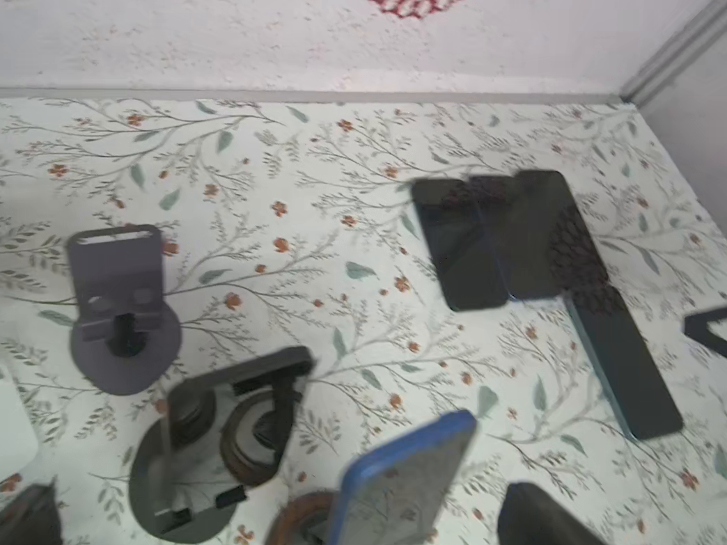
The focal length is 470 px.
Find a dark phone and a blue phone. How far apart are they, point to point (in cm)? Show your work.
Dark phone: pixel (547, 258), depth ≈ 49.8 cm
Blue phone: pixel (399, 479), depth ≈ 19.4 cm
Gap across the image ≈ 23.9 cm
Depth gap = 49.8 - 19.4 = 30.4 cm
Straight-line distance = √(gap across the image² + depth gap²) = √(23.9² + 30.4²) = 38.7 cm
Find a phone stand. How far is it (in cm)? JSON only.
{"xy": [125, 330], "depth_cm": 32.8}
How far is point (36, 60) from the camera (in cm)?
46.9
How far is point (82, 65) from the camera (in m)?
0.486
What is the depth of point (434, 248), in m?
0.476
